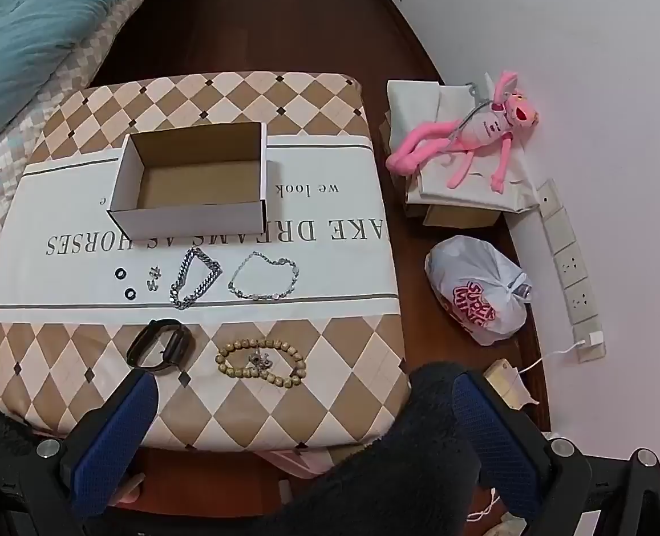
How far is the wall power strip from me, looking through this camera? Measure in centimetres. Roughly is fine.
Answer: Its depth is about 70 cm.
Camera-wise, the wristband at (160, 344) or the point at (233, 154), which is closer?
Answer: The wristband at (160, 344) is in front.
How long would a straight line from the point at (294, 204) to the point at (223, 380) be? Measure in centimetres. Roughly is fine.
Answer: Roughly 23 cm.
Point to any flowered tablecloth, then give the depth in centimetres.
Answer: This photo doesn't show any flowered tablecloth.
